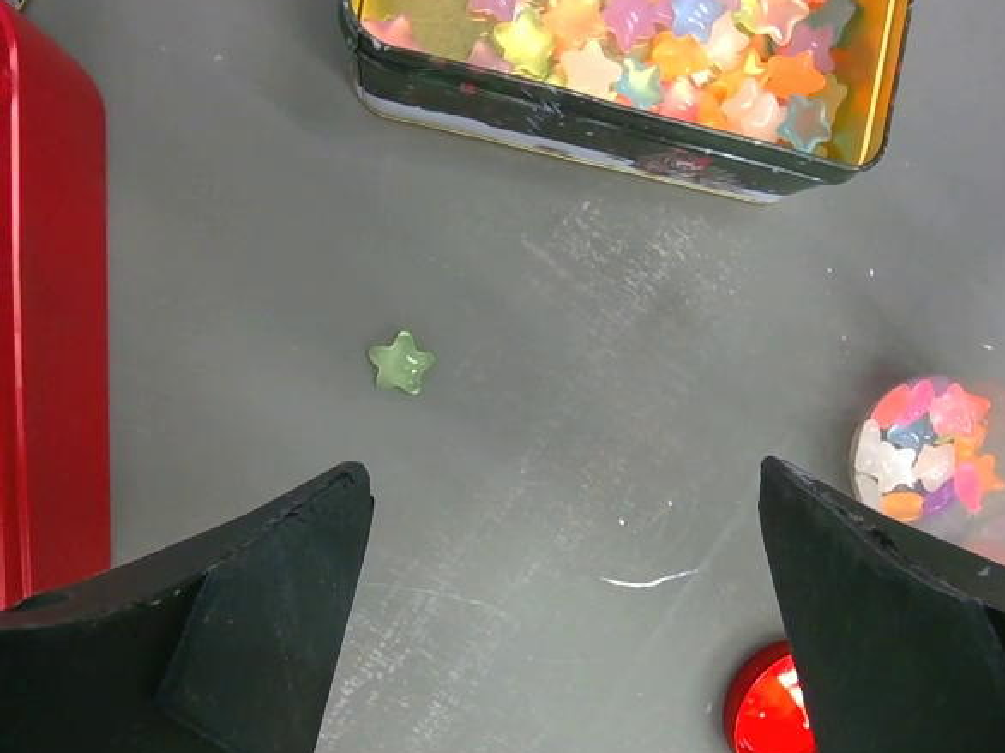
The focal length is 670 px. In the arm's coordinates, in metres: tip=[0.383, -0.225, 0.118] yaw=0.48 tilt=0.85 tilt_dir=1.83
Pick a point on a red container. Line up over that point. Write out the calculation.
Red container: at (43, 323)
Where the gripper would land: (499, 431)
Offset right in the picture ≈ -0.126 m
Offset up in the picture ≈ 0.035 m
Picture right, in the arm's axes = (cos(yaw), sin(yaw)) = (cos(0.48), sin(0.48)) = (0.887, 0.462)
Picture up, in the arm's axes = (-sin(yaw), cos(yaw)) = (-0.462, 0.887)
Move = offset right × picture right + offset up × picture up = -0.126 × (0.887, 0.462) + 0.035 × (-0.462, 0.887) = (-0.128, -0.027) m
Target = tip + move = (0.383, -0.225) + (-0.128, -0.027) = (0.255, -0.252) m
Length of the move = √((-0.128)² + (-0.027)²) = 0.131 m
Already lined up (within 0.02 m)? 0.131 ≥ 0.02, so no
